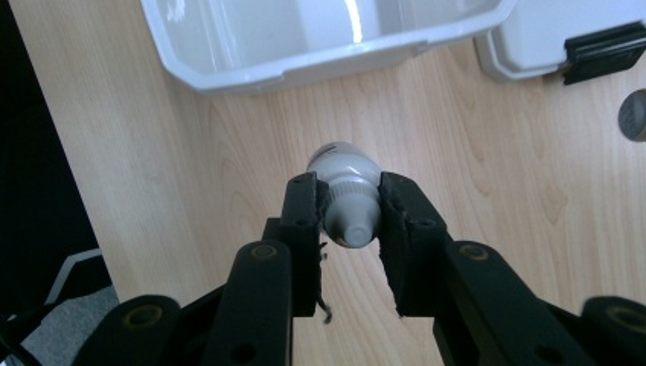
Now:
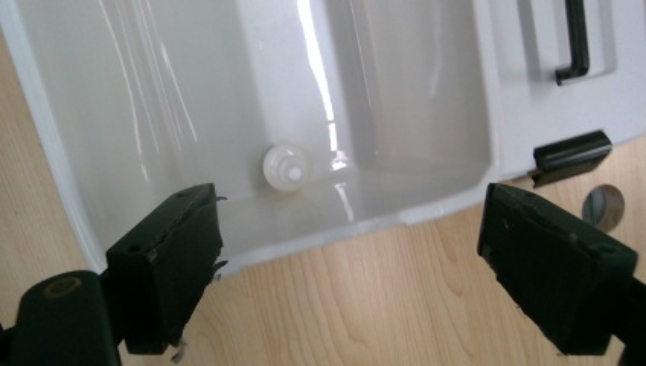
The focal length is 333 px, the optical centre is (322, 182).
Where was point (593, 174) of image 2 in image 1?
[631, 74]
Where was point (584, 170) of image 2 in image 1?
[621, 66]
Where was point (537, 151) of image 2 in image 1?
[568, 43]
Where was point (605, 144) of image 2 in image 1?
[643, 35]
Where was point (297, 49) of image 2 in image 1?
out of view
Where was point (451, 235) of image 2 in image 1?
[479, 136]
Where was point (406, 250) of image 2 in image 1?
[433, 148]
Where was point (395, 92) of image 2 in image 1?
out of view
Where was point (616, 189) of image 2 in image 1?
out of view
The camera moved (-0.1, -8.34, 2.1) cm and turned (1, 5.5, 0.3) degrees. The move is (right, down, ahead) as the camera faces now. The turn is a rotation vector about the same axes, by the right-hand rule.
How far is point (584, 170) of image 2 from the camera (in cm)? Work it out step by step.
Same point in image 1: (621, 66)
Lens distortion: small
With the camera's turn undone = (621, 66) rotated by (-1, -5.5, -0.3) degrees = (566, 80)
Shift in y = 80 - 170 = -90 px
Pixels from centre = 80 - 182 = -102 px
Depth = (focal length · move down - pixels from centre · move ahead) / shift = (333 · (-8.34) - (-102) · 2.1) / (-90) = (-2777.22 - (-214.2)) / (-90) = -2563.02 / (-90) = 28.5 cm
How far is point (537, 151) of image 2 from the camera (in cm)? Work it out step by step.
Same point in image 1: (568, 43)
Lens distortion: small
With the camera's turn undone = (568, 43) rotated by (-1, -5.5, -0.3) degrees = (520, 57)
Shift in y = 57 - 151 = -94 px
Pixels from centre = 57 - 182 = -125 px
Depth = (focal length · move down - pixels from centre · move ahead) / shift = (333 · (-8.34) - (-125) · 2.1) / (-94) = (-2777.22 - (-262.5)) / (-94) = -2514.72 / (-94) = 26.8 cm
